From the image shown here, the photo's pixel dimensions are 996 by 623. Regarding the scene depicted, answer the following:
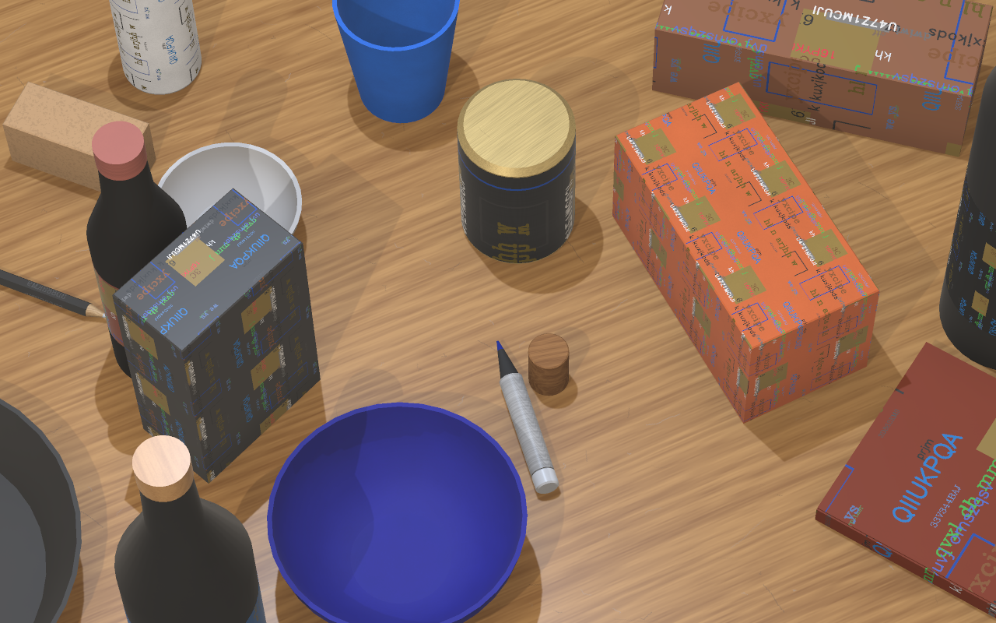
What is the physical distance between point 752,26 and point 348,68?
27.7cm

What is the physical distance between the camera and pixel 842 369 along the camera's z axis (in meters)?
1.959

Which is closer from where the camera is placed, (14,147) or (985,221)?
(985,221)

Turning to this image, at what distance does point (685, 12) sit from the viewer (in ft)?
6.665

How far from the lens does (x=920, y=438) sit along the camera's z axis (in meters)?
1.931

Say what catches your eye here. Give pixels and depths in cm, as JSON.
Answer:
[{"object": "cup", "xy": [400, 70], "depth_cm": 200.7}, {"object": "box", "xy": [61, 134], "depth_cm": 202.1}]

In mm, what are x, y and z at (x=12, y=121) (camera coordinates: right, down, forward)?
(-316, -123, 2027)

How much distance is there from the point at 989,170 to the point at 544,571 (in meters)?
0.364

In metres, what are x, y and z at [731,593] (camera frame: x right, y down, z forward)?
(0.142, 0.171, 1.895)

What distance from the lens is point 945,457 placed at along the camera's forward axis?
1.924m

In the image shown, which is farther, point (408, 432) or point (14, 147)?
point (14, 147)

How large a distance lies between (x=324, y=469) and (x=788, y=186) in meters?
0.336

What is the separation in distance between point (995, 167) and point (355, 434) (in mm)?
419

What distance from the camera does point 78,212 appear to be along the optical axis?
6.702 feet

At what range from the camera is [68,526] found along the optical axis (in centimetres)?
188.5

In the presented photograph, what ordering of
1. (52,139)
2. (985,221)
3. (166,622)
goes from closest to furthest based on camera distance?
(166,622), (985,221), (52,139)

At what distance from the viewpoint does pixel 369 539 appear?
1.913m

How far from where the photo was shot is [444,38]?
78.72 inches
